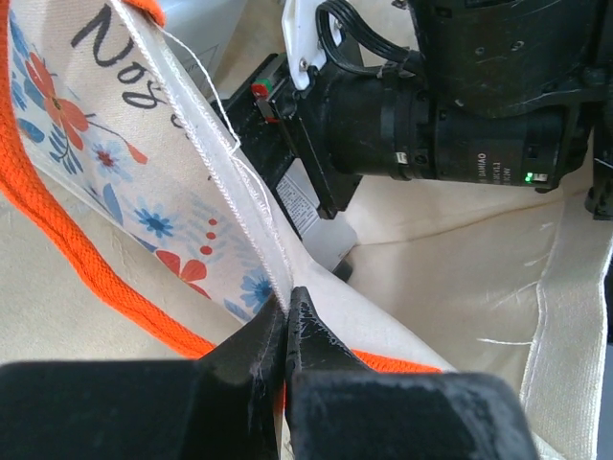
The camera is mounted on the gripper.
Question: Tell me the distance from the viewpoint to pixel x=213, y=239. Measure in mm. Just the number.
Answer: 148

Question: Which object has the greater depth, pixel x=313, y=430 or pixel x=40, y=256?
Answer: pixel x=40, y=256

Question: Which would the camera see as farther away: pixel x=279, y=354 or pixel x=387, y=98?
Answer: pixel x=387, y=98

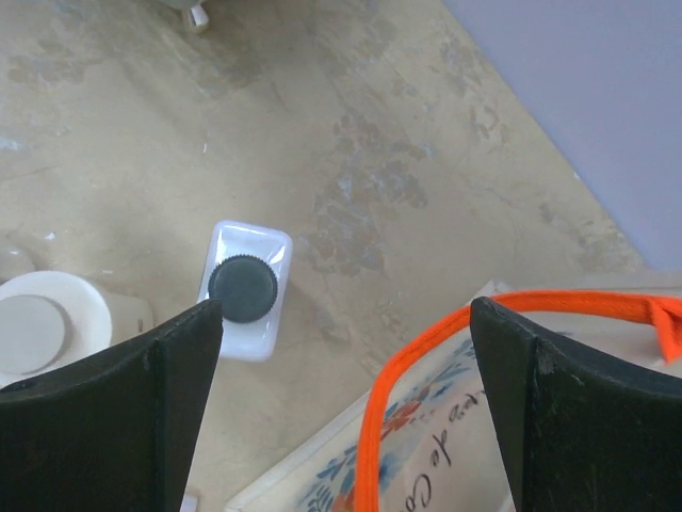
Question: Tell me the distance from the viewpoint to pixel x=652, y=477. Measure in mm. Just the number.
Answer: 64

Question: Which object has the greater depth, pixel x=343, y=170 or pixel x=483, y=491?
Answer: pixel x=343, y=170

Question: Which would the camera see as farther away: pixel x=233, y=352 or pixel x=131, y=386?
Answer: pixel x=233, y=352

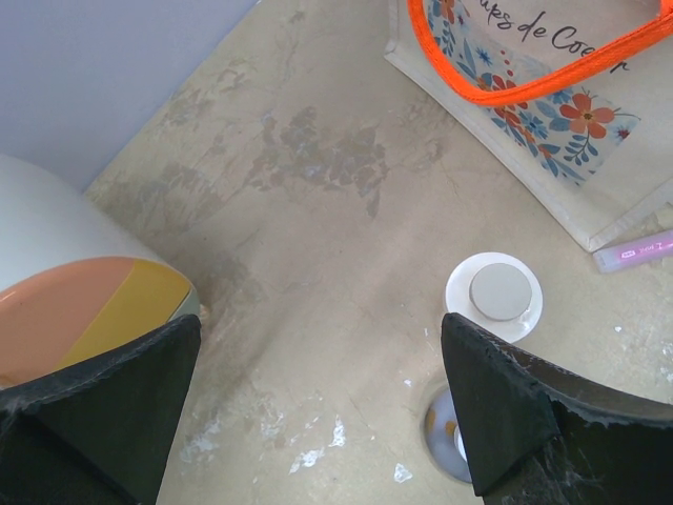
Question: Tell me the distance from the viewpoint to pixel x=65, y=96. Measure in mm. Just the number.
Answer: 462

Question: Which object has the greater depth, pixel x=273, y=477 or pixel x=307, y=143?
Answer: pixel x=307, y=143

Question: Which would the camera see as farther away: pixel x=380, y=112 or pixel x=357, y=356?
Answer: pixel x=380, y=112

